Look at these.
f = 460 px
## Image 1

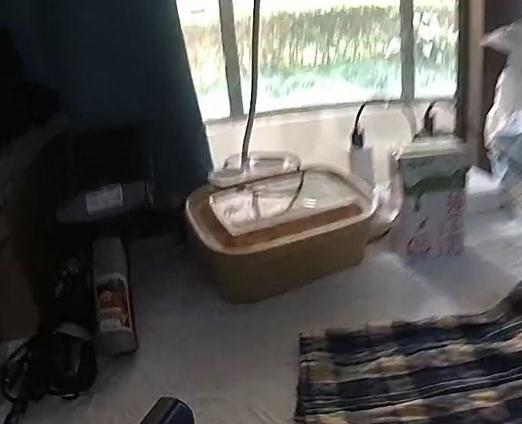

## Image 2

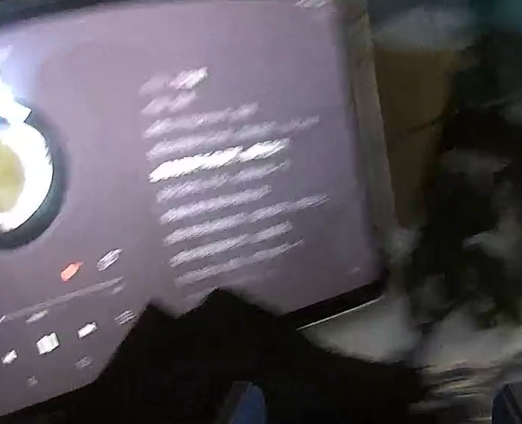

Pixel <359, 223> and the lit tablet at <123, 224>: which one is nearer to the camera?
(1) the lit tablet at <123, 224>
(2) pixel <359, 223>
1
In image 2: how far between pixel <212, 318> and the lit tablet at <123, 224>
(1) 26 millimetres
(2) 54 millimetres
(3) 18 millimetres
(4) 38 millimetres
2
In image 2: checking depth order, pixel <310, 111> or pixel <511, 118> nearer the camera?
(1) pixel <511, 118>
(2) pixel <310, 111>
2
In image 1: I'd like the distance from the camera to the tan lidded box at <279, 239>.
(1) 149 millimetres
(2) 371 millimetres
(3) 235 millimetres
2
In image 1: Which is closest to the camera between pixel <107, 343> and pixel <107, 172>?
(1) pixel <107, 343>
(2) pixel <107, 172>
1
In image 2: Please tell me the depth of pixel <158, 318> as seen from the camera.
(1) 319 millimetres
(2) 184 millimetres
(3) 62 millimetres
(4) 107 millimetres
2
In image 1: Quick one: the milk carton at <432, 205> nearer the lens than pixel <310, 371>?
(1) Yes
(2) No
2
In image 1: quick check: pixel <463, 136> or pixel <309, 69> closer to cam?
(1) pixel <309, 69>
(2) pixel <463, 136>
2
